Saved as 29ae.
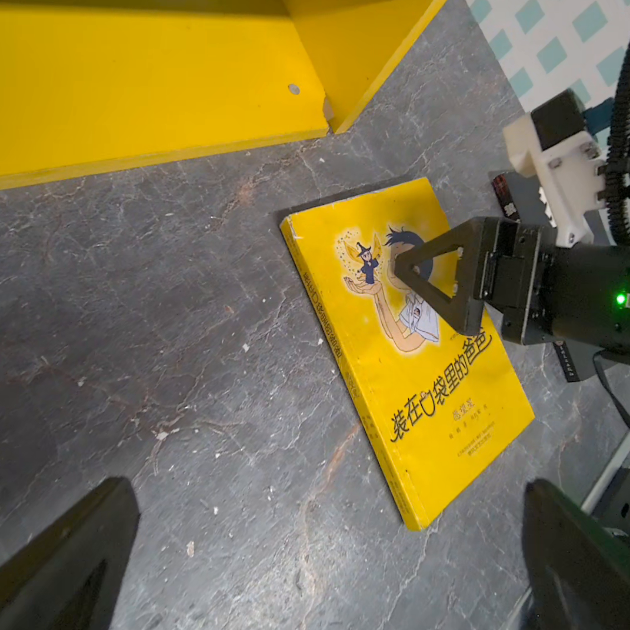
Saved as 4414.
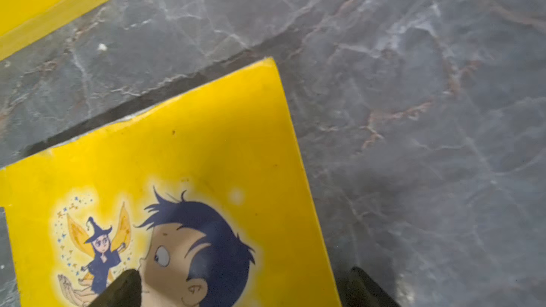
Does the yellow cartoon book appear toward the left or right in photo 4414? left
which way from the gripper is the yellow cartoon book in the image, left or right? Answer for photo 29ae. right
